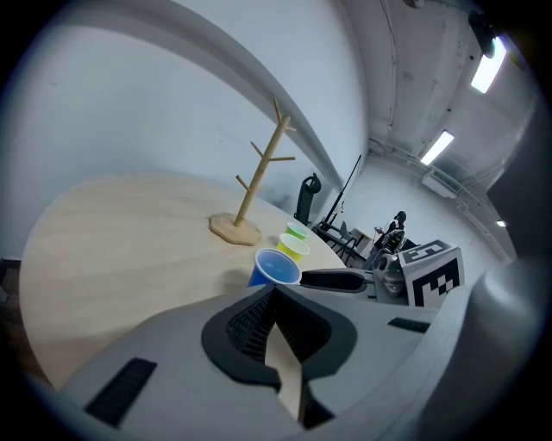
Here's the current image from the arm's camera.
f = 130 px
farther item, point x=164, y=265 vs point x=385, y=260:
point x=164, y=265
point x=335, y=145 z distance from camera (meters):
1.46
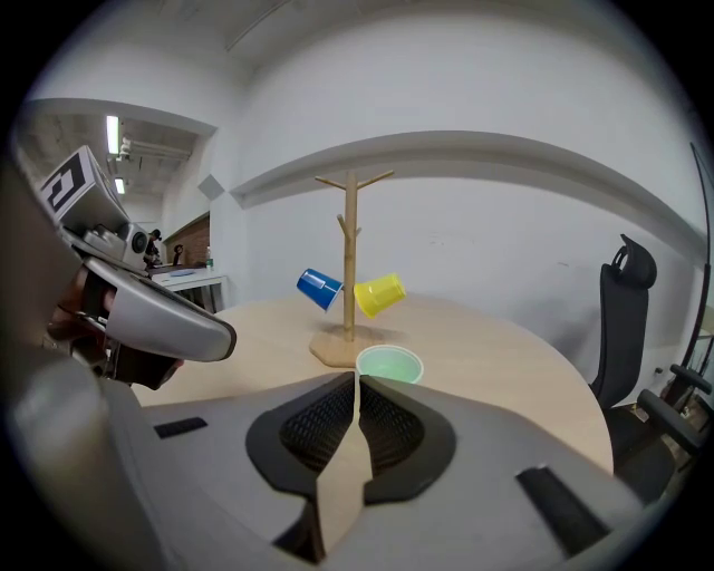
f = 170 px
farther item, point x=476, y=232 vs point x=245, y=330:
point x=476, y=232
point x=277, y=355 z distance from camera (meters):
0.29
